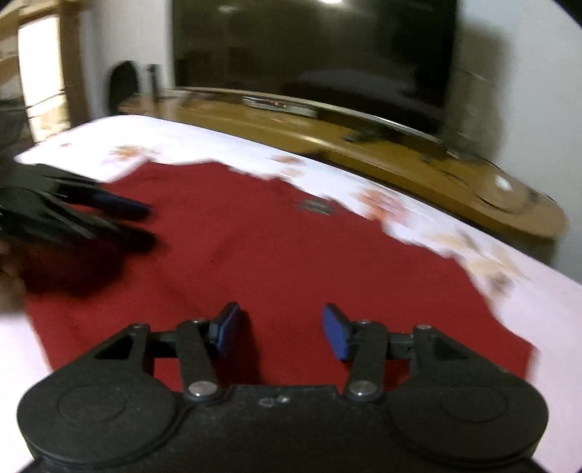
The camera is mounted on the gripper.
Where along the depth axis is the surface at (x=182, y=76), counting from the camera (m)?
I'd estimate 0.988 meters.
Where along the depth axis is the surface at (x=262, y=323), counting from the camera (m)?
I'd estimate 0.163 meters.
Where along the depth axis is the surface at (x=272, y=70), counting from the camera (m)?
I'd estimate 0.770 meters.
Where along the depth axis is the surface at (x=244, y=90), counting from the camera (m)?
I'd estimate 0.875 meters.
Where along the depth axis is the surface at (x=381, y=181), counting from the camera (m)?
I'd estimate 0.593 meters.
Where along the depth axis is the surface at (x=498, y=136), counting from the camera (m)?
I'd estimate 0.678 meters.
How far back from the lens is the surface at (x=365, y=250) (m)?
Somewhere near 0.227 meters.
